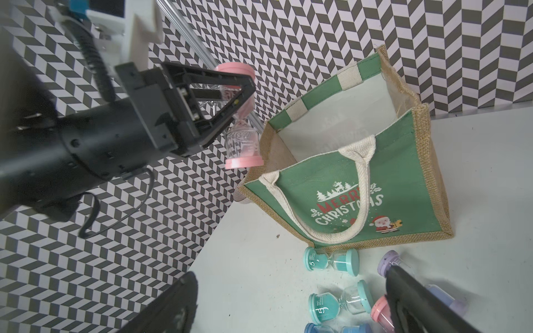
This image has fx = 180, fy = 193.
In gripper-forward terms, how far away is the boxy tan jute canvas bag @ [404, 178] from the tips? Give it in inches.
5.9 inches.
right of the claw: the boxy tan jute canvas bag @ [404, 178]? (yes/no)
Yes.
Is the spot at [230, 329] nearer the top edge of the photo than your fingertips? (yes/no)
No.
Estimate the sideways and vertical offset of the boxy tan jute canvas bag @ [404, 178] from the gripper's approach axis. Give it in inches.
Right 6.1 inches / down 0.9 inches.
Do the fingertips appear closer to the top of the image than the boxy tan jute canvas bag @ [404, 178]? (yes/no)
No.
